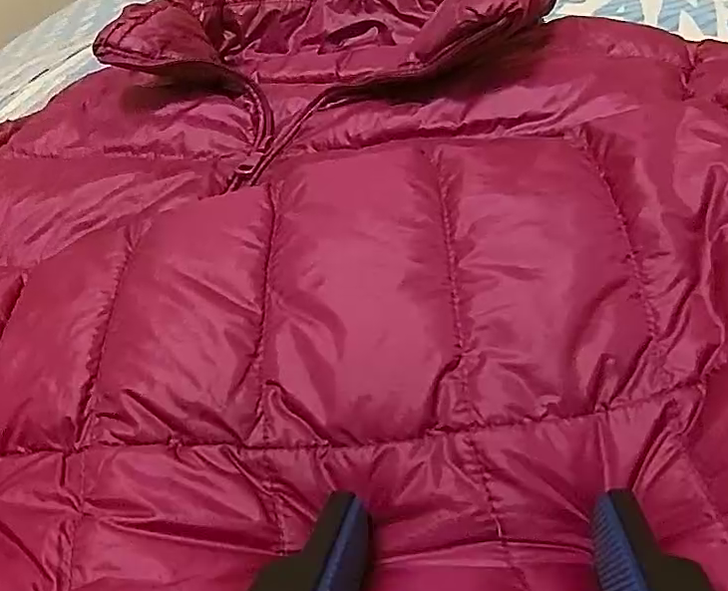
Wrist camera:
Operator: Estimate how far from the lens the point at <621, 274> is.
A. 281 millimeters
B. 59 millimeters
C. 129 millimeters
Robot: C
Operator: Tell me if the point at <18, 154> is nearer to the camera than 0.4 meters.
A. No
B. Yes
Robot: B
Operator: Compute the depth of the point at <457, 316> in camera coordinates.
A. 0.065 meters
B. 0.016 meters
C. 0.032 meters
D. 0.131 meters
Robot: D
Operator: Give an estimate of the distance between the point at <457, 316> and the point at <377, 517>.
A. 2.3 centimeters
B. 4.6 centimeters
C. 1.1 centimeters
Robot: B
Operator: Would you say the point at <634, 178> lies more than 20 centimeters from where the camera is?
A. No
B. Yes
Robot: A
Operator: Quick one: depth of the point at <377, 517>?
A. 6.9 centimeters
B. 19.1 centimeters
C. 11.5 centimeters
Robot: C
